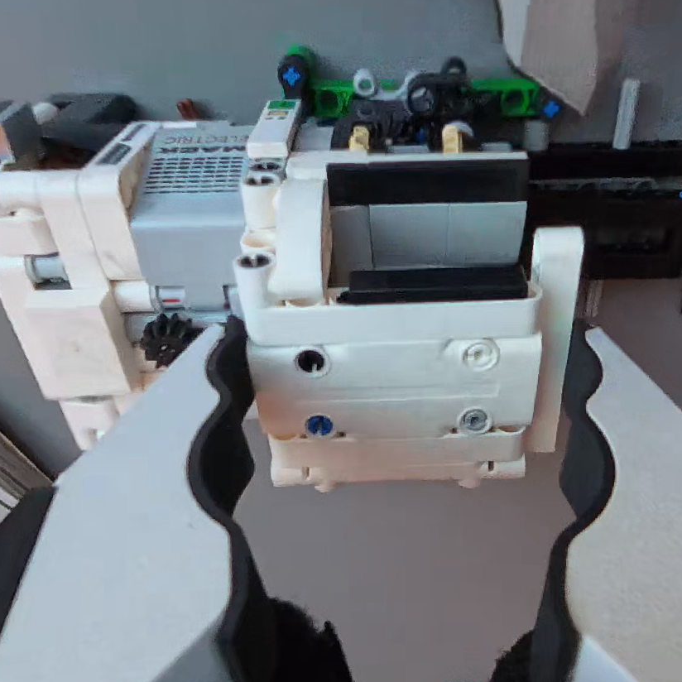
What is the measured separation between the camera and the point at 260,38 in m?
0.18

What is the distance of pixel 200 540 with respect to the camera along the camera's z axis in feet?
0.27

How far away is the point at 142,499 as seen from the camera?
0.297 feet

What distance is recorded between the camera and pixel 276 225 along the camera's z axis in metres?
0.13

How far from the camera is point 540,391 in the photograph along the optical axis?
137 millimetres

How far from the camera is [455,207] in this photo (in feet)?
0.45

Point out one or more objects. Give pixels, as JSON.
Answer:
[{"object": "truck model", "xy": [369, 259]}]

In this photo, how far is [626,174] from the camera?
0.574 ft

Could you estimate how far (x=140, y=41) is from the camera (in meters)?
0.18

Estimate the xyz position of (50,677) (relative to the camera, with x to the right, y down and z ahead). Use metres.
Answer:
(-0.029, 0.034, 0.067)
